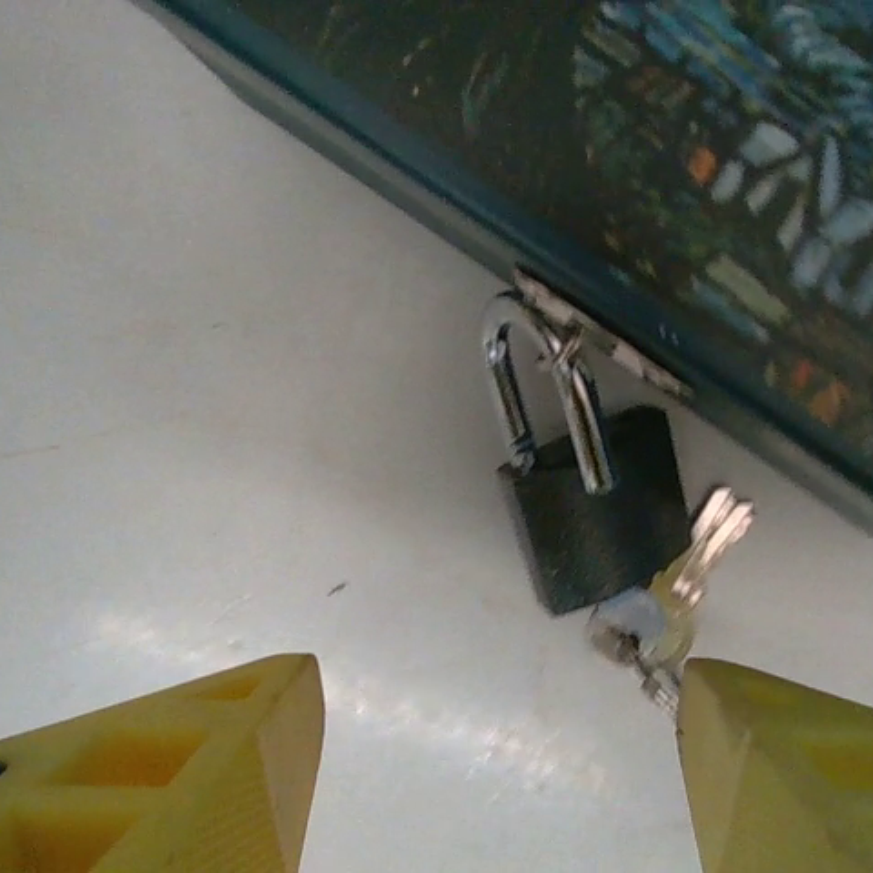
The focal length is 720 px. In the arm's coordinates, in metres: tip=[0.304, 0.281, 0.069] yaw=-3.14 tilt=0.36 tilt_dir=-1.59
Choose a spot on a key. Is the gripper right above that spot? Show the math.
Key: at (701, 546)
Spot straight below the gripper: (499, 578)
Offset right in the picture ≈ 0.040 m
Offset up in the picture ≈ 0.007 m
Picture right, in the arm's axes = (cos(yaw), sin(yaw)) = (cos(-3.14), sin(-3.14)) = (-1.000, -0.002)
Picture up, in the arm's axes = (-sin(yaw), cos(yaw)) = (0.002, -1.000)
Move = offset right × picture right + offset up × picture up = 0.040 × (-1.000, -0.002) + 0.007 × (0.002, -1.000) = (-0.040, -0.007) m
Goal = tip + move = (0.304, 0.281) + (-0.040, -0.007) = (0.264, 0.274) m
Distance to move = √((-0.040)² + (-0.007)²) = 0.041 m
Lined up (within 0.02 m)? 0.041 ≥ 0.02, so no
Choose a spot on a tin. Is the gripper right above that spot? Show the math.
Tin: at (861, 200)
Spot straight below the gripper: (499, 578)
Offset right in the picture ≈ 0.031 m
Offset up in the picture ≈ 0.057 m
Picture right, in the arm's axes = (cos(yaw), sin(yaw)) = (cos(-3.14), sin(-3.14)) = (-1.000, -0.002)
Picture up, in the arm's axes = (-sin(yaw), cos(yaw)) = (0.002, -1.000)
Move = offset right × picture right + offset up × picture up = 0.031 × (-1.000, -0.002) + 0.057 × (0.002, -1.000) = (-0.031, -0.057) m
Goal = tip + move = (0.304, 0.281) + (-0.031, -0.057) = (0.273, 0.224) m
Distance to move = √((-0.031)² + (-0.057)²) = 0.065 m
Lined up (within 0.02 m)? 0.065 ≥ 0.02, so no
